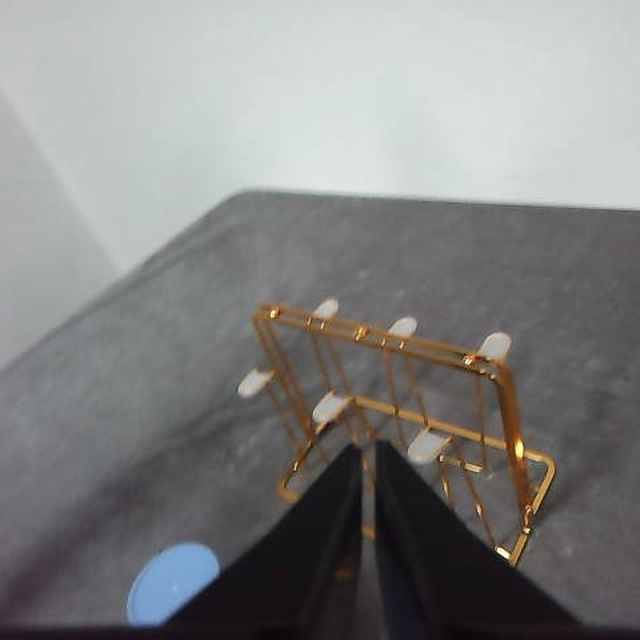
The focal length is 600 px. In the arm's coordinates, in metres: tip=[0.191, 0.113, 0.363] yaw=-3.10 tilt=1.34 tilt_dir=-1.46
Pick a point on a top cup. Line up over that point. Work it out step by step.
Top cup: pixel (171, 582)
Going straight down, the gripper lands: below the picture
Error right in the picture ≈ -0.172 m
Error up in the picture ≈ 0.111 m
Picture right, in the arm's axes = (cos(yaw), sin(yaw)) = (cos(-3.10), sin(-3.10)) = (-0.999, -0.042)
Picture up, in the arm's axes = (-sin(yaw), cos(yaw)) = (0.042, -0.999)
Move = error right × picture right + error up × picture up = -0.172 × (-0.999, -0.042) + 0.111 × (0.042, -0.999) = (0.176, -0.104) m
New position = tip + move = (0.191, 0.113) + (0.176, -0.104) = (0.367, 0.009) m
Length of the move = √(0.176² + (-0.104)²) = 0.204 m
Lined up before the move (within 0.02 m)? 0.204 ≥ 0.02, so no
